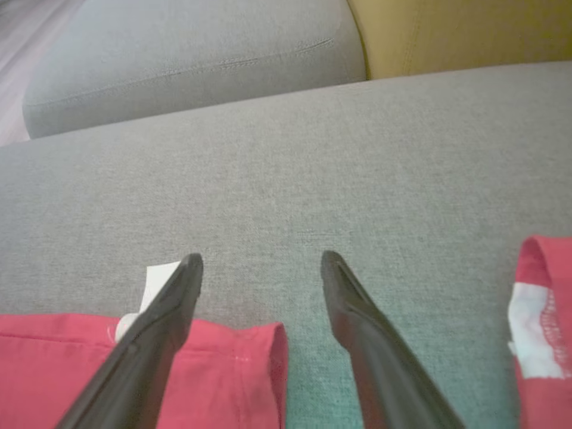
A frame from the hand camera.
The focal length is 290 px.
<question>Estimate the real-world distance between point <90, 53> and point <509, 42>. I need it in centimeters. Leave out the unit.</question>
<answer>54.9</answer>
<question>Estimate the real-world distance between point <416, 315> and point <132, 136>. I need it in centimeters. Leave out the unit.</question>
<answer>27.3</answer>
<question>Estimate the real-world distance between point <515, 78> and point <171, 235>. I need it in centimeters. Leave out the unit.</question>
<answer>30.4</answer>
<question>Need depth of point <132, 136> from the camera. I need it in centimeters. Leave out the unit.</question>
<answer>27.1</answer>
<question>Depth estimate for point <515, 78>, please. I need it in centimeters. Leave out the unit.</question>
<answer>26.5</answer>
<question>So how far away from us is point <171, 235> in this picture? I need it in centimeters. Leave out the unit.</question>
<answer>18.2</answer>
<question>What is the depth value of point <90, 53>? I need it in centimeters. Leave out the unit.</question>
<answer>43.5</answer>
